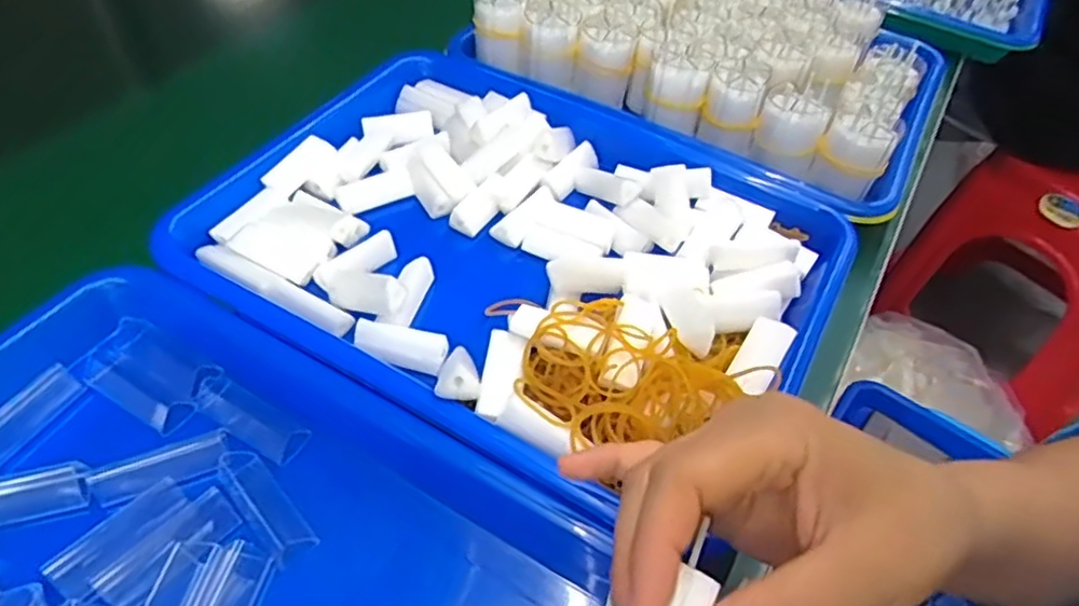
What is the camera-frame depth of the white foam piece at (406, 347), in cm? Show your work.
Opposite edges: (353, 337), (446, 357)
Real size across the view ~ 4.7 cm
Apparent size = sqrt((446 - 353)**2 + (357 - 337)**2) = 95 px
Focal length ~ 700 px
Distance = focal length * real size / apparent size = 700 * 4.7 / 95 = 34.6 cm
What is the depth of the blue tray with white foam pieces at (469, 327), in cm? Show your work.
Opposite edges: (308, 115), (792, 390)
Real size across the view ~ 31.4 cm
Apparent size = sqrt((792 - 308)**2 + (390 - 115)**2) = 557 px
Distance = focal length * real size / apparent size = 700 * 31.4 / 557 = 39.5 cm
